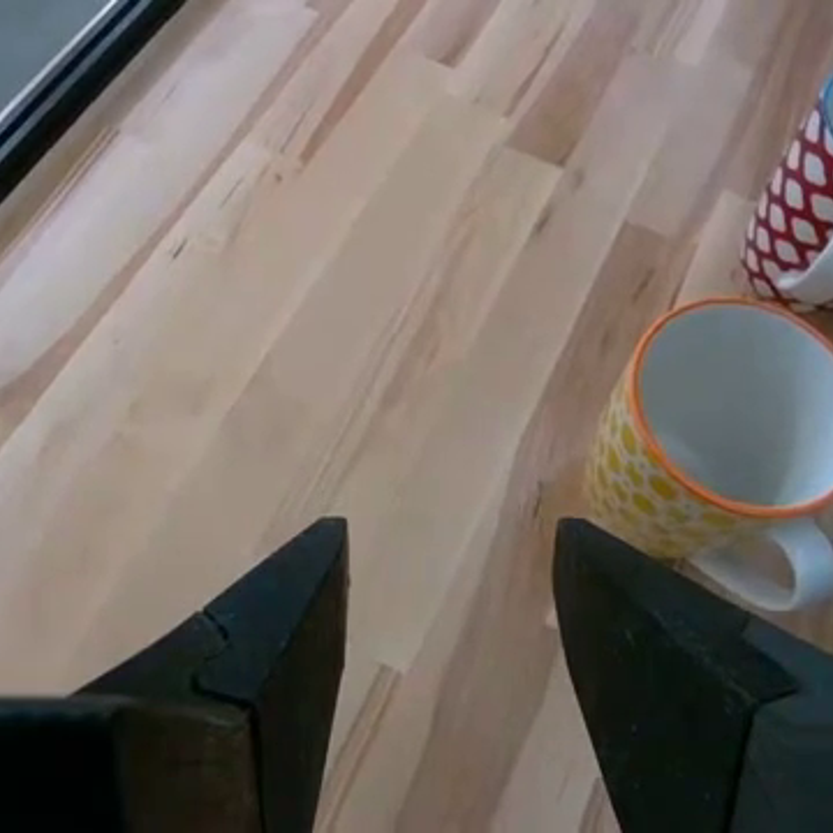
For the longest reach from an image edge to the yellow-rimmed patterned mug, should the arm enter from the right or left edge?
Left
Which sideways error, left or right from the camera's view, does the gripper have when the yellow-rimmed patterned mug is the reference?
Left
